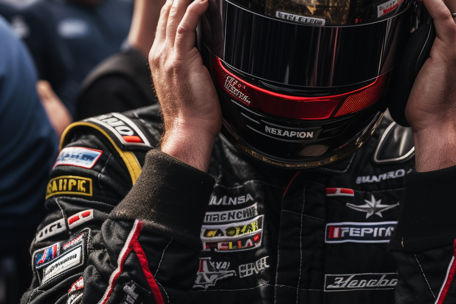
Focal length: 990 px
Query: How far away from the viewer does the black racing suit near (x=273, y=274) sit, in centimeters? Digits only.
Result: 122.2
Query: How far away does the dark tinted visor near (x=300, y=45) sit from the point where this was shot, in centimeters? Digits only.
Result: 118.5
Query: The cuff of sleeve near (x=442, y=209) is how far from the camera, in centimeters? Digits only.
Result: 116.6
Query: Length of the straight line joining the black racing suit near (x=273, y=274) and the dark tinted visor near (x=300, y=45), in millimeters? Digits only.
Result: 282
